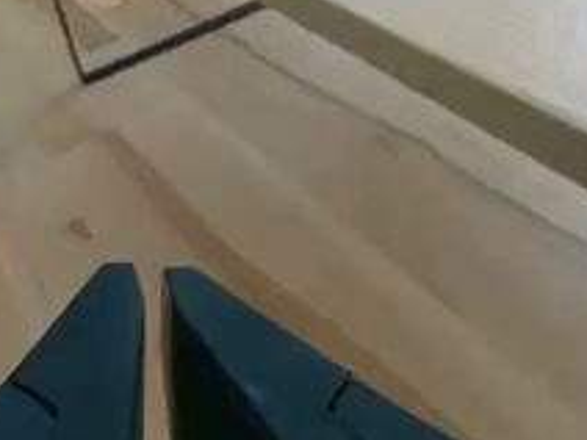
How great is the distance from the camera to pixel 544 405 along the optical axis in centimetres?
30.2

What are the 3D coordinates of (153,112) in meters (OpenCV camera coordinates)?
(-0.075, -0.058, 0.480)

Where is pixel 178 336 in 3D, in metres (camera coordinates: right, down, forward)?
(-0.013, 0.012, 0.098)

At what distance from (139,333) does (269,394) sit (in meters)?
0.016

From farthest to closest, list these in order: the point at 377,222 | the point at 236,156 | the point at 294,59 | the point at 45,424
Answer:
1. the point at 294,59
2. the point at 236,156
3. the point at 377,222
4. the point at 45,424

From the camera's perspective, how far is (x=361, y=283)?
1.162 feet

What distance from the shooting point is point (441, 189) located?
0.390 meters

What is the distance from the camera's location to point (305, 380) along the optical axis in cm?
7.9

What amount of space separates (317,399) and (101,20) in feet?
1.787

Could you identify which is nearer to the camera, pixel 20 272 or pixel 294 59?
pixel 20 272

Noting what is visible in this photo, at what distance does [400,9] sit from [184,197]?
22.5 centimetres

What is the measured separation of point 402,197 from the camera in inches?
15.37

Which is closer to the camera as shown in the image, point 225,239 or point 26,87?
point 225,239

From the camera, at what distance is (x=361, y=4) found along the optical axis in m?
0.209

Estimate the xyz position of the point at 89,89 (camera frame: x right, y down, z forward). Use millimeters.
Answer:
(-117, -75, 509)

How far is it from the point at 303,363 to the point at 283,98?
392mm

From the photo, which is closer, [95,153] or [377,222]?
[377,222]

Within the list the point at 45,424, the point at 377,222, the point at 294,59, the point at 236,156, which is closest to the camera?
the point at 45,424

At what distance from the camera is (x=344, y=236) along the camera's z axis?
37.7 centimetres

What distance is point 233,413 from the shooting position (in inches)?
3.22

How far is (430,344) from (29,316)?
0.158 meters

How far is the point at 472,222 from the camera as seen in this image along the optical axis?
0.372 m

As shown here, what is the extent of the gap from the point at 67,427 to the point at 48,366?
0.036 ft
